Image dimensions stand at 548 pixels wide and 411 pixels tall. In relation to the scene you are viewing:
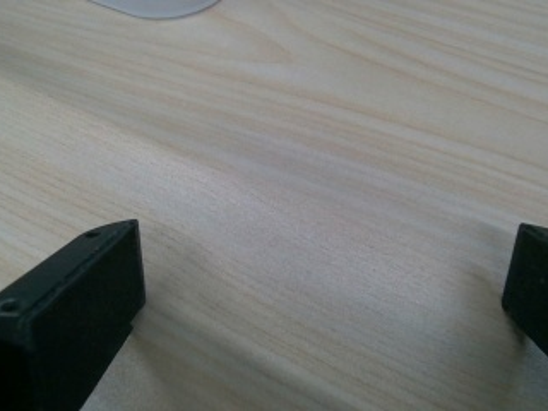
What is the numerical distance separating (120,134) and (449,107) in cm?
11.0

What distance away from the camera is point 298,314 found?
96 millimetres

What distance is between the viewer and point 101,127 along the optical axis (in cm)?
12.5

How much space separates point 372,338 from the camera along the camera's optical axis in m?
0.093

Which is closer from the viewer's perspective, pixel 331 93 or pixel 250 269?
pixel 250 269

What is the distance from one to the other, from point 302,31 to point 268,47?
15 mm

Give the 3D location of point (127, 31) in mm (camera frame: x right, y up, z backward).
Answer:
(-56, 67, -144)

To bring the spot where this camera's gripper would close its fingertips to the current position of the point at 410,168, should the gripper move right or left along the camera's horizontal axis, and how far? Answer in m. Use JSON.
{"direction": "right", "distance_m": 0.030}

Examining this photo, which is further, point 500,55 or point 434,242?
point 500,55

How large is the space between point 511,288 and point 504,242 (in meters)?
0.025

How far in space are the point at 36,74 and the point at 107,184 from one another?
57 millimetres

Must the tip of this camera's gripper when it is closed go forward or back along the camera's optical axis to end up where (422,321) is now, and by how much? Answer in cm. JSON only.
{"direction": "back", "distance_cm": 1.8}

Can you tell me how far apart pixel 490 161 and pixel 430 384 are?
0.069 meters

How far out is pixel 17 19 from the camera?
14.9 centimetres

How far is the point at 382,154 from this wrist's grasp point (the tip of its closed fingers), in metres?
0.031

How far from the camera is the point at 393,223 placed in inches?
4.16

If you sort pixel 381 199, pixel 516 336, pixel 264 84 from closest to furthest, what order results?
1. pixel 516 336
2. pixel 381 199
3. pixel 264 84

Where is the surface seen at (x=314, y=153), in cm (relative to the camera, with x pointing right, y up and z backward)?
(1.3, 1.6, -11.7)

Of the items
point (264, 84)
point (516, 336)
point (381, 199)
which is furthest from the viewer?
point (264, 84)

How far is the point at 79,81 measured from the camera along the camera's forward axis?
13.4cm

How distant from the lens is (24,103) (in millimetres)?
130

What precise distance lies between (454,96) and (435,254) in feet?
0.191

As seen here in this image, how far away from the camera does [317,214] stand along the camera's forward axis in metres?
0.108

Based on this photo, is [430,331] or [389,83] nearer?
[430,331]

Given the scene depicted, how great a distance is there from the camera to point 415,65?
0.131m

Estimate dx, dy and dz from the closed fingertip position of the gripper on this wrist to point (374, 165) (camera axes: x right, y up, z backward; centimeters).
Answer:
(1.9, 1.9, -0.2)

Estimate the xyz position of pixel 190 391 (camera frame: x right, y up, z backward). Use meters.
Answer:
(-0.020, -0.045, -0.090)
